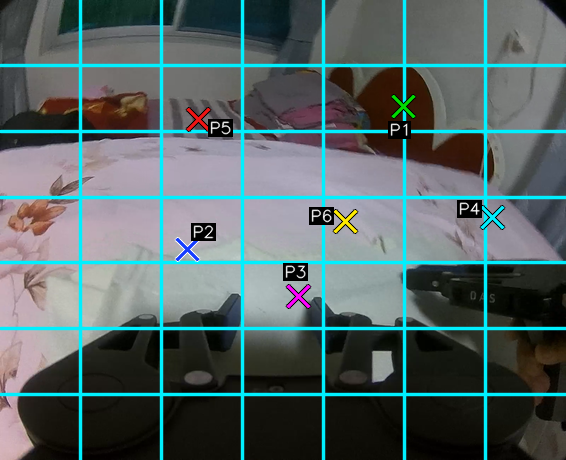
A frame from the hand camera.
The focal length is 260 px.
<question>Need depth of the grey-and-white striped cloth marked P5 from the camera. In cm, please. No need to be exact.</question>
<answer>119cm</answer>
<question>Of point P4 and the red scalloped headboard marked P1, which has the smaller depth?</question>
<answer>Point P4</answer>
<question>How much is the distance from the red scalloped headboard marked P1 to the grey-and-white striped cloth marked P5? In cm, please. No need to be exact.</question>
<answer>110cm</answer>
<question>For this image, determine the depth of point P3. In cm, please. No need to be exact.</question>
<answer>19cm</answer>
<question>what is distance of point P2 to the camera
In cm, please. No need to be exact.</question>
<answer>19cm</answer>
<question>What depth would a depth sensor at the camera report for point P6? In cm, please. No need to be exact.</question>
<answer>28cm</answer>
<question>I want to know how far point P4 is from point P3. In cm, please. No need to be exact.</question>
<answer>62cm</answer>
